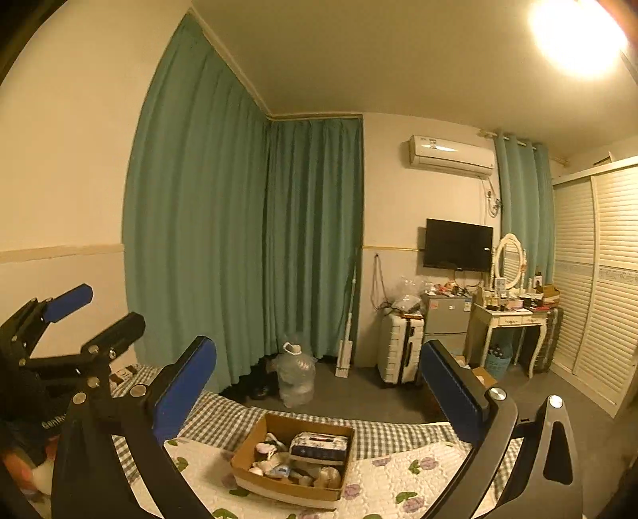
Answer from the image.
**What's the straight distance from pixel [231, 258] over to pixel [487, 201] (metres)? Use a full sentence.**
As the crow flies, pixel [231, 258] to pixel [487, 201] is 2.24 metres.

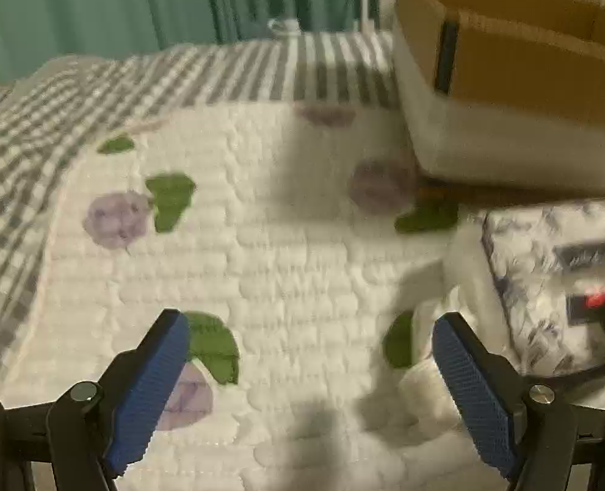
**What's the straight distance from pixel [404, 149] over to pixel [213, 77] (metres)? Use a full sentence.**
As the crow flies, pixel [404, 149] to pixel [213, 77] is 0.17 metres.

